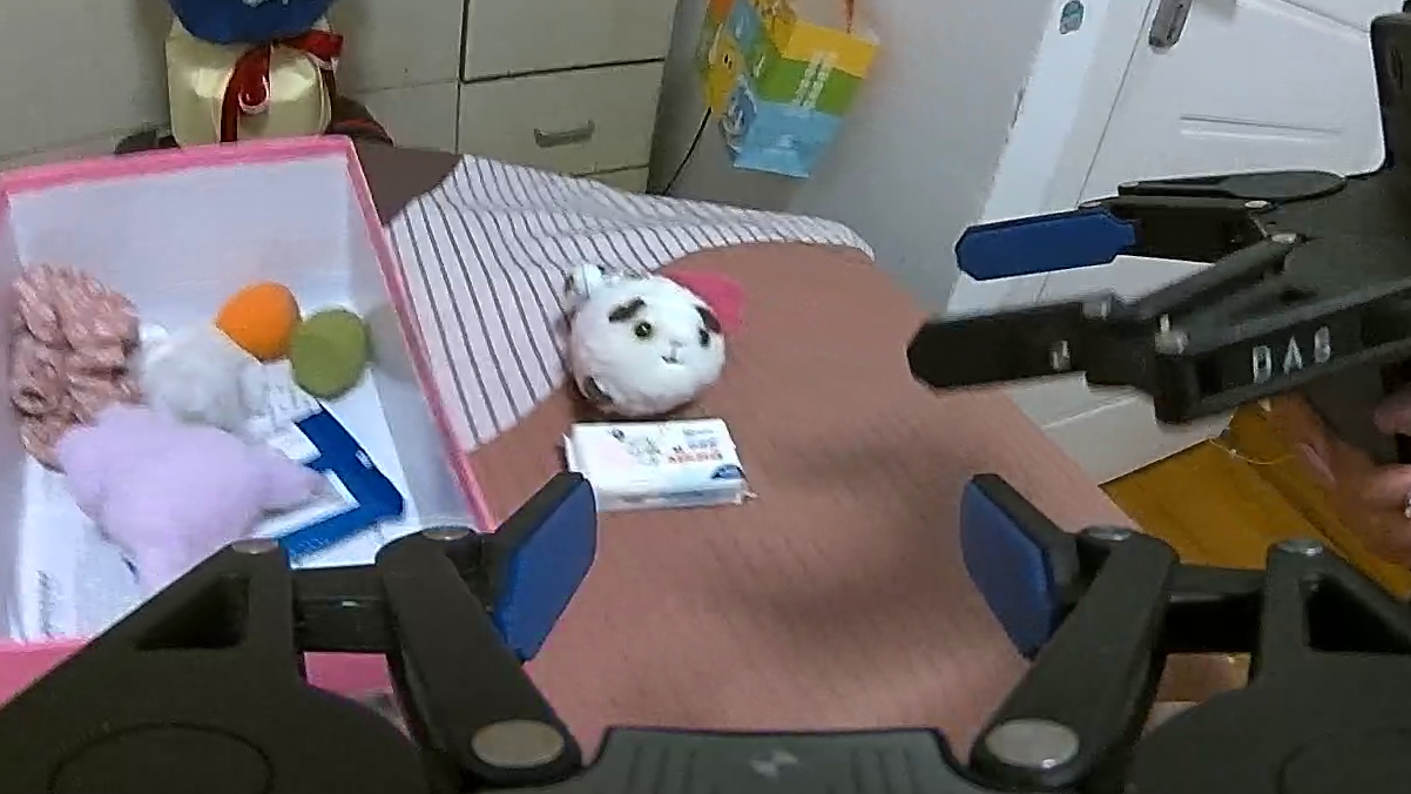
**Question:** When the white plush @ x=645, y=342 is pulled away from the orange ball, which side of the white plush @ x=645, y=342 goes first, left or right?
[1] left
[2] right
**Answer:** 2

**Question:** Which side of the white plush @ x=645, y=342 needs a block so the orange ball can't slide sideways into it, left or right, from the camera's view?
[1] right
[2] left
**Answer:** 2

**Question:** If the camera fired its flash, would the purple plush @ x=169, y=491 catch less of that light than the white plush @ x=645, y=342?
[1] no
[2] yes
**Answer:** 1

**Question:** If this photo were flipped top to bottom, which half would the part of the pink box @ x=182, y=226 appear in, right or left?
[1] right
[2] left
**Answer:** 2

